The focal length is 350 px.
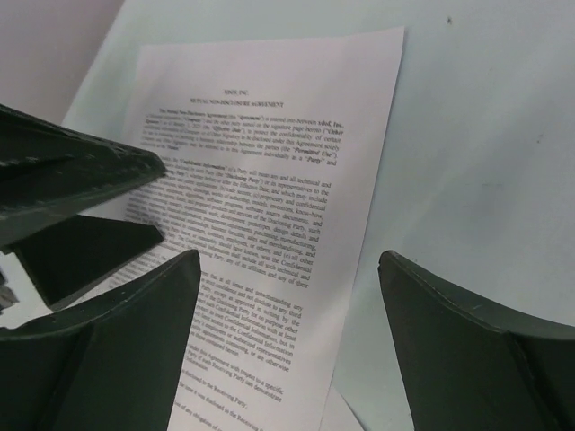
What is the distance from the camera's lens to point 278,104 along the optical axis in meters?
0.22

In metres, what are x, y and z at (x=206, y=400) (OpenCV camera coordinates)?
(-0.054, 0.114, 0.219)

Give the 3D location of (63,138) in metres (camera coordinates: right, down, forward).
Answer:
(-0.103, -0.036, 0.157)

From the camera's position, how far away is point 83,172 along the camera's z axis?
0.494ft

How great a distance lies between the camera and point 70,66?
1.086 ft

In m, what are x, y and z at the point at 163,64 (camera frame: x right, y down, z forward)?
(-0.102, -0.122, 0.276)

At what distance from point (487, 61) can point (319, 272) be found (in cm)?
13.3

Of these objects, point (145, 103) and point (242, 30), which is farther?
point (145, 103)

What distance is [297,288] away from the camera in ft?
0.65

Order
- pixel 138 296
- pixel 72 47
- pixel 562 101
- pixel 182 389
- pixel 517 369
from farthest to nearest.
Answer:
pixel 72 47, pixel 182 389, pixel 562 101, pixel 138 296, pixel 517 369

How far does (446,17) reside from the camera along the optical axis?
17.5 cm

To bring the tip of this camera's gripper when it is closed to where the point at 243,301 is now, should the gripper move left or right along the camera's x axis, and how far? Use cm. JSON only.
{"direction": "left", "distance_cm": 2.9}

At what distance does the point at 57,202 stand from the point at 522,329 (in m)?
0.16

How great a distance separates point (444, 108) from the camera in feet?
0.56

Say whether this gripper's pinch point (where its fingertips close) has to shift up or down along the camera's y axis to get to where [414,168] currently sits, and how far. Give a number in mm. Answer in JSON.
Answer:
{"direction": "up", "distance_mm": 42}

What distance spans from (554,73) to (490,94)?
0.03m

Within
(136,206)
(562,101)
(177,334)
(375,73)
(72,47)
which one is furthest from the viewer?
(72,47)

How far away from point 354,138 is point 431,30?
0.217 feet

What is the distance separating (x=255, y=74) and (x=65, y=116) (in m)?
0.23

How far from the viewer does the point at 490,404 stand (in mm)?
68

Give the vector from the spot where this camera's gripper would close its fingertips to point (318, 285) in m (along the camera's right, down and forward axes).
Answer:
(0.016, 0.020, 0.043)

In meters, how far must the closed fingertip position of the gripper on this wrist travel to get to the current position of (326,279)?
0.05

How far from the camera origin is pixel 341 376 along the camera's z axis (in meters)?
0.18

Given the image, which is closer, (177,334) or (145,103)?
(177,334)

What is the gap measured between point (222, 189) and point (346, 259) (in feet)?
0.32

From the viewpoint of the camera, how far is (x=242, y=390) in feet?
0.68

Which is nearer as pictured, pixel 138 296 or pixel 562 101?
pixel 138 296
